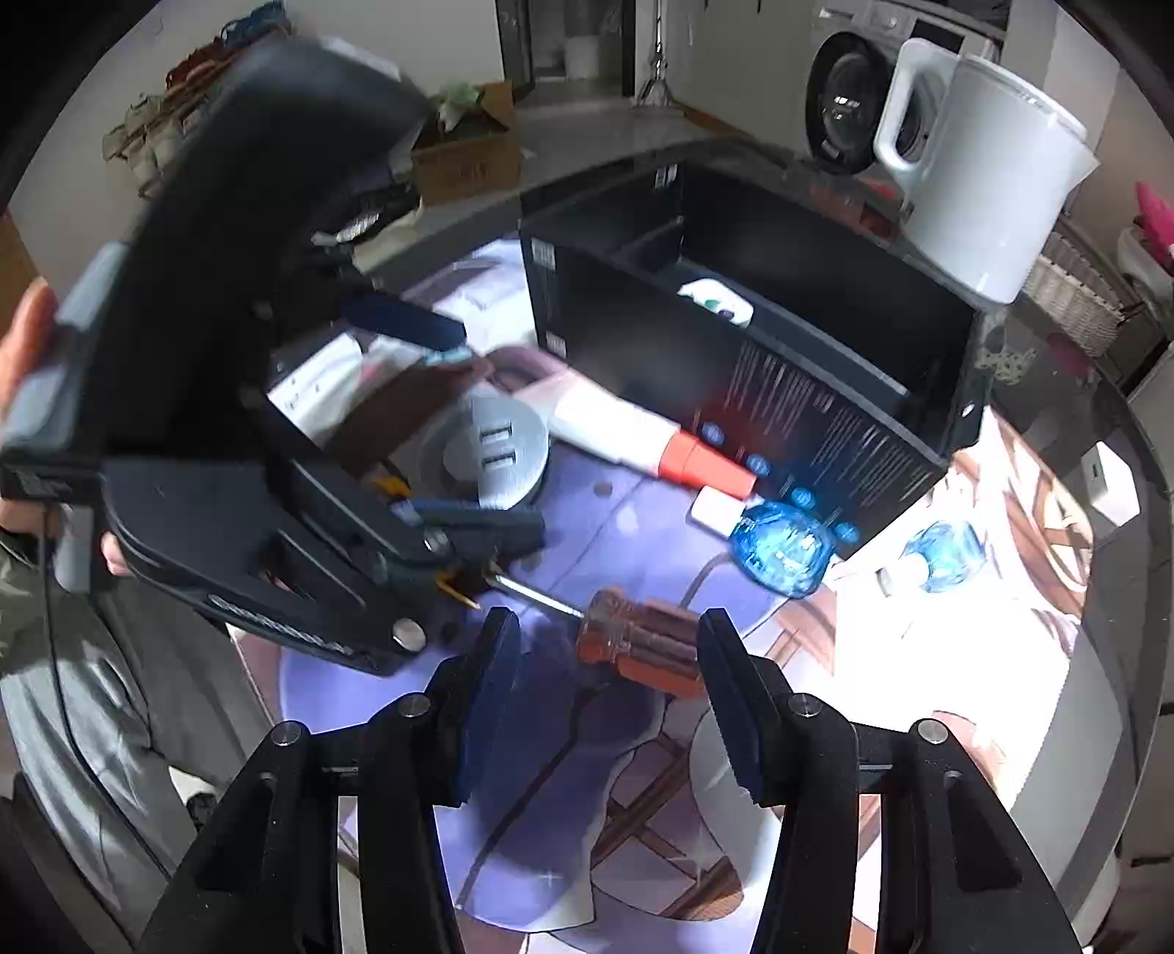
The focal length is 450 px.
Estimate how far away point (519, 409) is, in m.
0.178
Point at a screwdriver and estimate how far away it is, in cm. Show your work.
Location: (650, 641)
Opposite edges: (584, 662), (610, 587)
Apparent size = √((610 - 584)² + (662 - 587)²) = 79 px
True size ≈ 2.5 cm
Distance = focal length · true size / apparent size = 450 · 2.5 / 79 = 14.2 cm
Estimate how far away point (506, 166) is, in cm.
109.8
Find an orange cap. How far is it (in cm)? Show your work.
Location: (687, 461)
Opposite edges: (665, 450), (750, 492)
Apparent size = √((750 - 665)² + (492 - 450)²) = 95 px
True size ≈ 3.6 cm
Distance = focal length · true size / apparent size = 450 · 3.6 / 95 = 17.1 cm
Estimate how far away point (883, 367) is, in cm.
19.8
